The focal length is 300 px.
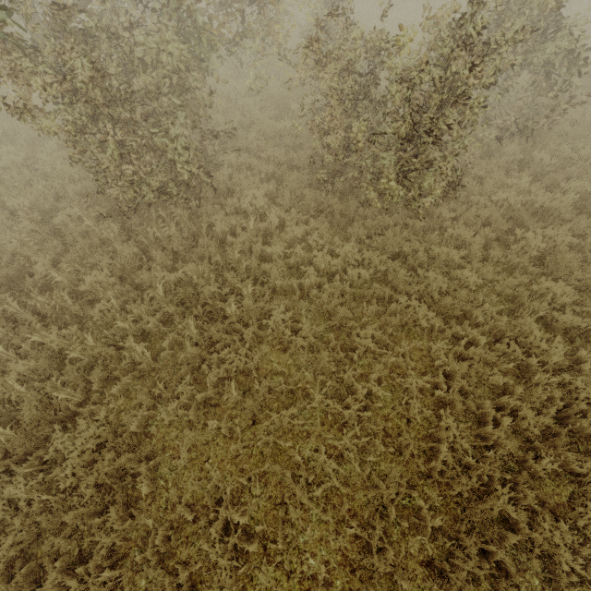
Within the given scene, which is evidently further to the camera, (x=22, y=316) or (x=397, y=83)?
(x=22, y=316)

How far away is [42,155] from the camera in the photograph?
8086 mm

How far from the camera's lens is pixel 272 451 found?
15.0ft

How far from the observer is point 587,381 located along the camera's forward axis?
4445 millimetres

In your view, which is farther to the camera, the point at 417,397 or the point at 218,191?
the point at 218,191

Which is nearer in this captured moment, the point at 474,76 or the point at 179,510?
the point at 179,510

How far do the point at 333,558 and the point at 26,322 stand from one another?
647 cm

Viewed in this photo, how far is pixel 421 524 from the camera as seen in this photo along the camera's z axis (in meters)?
4.07

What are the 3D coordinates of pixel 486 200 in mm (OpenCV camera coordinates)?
(4525, -2246, 7012)

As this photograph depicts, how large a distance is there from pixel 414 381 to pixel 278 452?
7.83 feet

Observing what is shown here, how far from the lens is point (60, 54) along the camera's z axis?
4.09 m

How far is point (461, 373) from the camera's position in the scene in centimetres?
496

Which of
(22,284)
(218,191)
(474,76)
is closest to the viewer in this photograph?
(474,76)

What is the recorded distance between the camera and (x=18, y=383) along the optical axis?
4863mm

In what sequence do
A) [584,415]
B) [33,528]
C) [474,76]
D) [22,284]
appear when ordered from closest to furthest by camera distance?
1. [33,528]
2. [474,76]
3. [584,415]
4. [22,284]

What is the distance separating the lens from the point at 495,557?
3.68m

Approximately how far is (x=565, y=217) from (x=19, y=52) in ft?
34.8

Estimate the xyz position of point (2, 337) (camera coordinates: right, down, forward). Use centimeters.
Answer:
(-541, 77, 545)

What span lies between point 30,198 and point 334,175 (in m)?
7.36

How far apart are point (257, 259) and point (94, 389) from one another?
3732 millimetres

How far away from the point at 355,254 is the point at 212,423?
4199mm

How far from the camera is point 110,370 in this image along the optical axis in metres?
5.29

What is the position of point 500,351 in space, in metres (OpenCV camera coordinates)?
(3.68, 1.00, 5.29)
